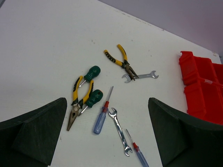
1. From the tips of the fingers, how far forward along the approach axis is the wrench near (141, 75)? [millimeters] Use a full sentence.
Along the tool axis, the wrench near (141, 75) sits beyond the tool tip by 282 millimeters.
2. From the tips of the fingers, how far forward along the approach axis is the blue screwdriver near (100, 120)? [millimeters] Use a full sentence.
Along the tool axis, the blue screwdriver near (100, 120) sits beyond the tool tip by 89 millimeters.
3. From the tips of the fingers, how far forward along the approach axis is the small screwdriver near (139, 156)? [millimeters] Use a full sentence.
Along the tool axis, the small screwdriver near (139, 156) sits beyond the tool tip by 9 millimeters.
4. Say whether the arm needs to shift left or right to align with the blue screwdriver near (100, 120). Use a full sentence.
In the photo, the blue screwdriver near (100, 120) is found to the left of the gripper.
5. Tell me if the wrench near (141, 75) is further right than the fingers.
yes
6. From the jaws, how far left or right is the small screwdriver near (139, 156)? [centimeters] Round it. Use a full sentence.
The left-right offset of the small screwdriver near (139, 156) with respect to the end effector is 9 centimeters right.
